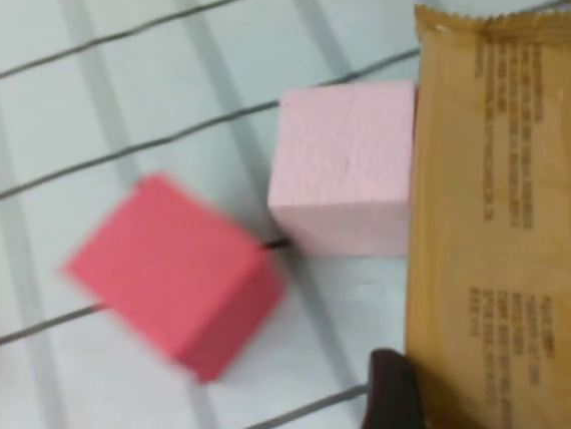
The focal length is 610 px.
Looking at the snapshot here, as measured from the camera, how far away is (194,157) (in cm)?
20.0

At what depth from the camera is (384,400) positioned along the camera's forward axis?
0.309 ft

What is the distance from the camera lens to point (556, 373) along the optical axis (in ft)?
0.38

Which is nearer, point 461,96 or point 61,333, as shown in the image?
point 461,96

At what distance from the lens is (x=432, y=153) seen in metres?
0.14

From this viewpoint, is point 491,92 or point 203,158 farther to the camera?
point 203,158

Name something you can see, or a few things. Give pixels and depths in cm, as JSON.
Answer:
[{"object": "packet", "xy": [514, 232], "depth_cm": 13.1}]

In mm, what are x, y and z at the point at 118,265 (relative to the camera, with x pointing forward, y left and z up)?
(147, 40, -12)

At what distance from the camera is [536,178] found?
138 millimetres

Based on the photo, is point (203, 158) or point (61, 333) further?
point (203, 158)

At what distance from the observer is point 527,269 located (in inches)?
4.98

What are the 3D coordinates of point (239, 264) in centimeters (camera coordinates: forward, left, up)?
(14.4, 1.1, -1.2)

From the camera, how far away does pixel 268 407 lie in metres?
0.16

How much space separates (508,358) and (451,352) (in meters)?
0.01

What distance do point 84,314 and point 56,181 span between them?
0.154 feet

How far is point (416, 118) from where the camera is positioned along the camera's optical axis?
16.0cm

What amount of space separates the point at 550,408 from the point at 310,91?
9.8 centimetres

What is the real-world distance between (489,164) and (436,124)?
17 mm
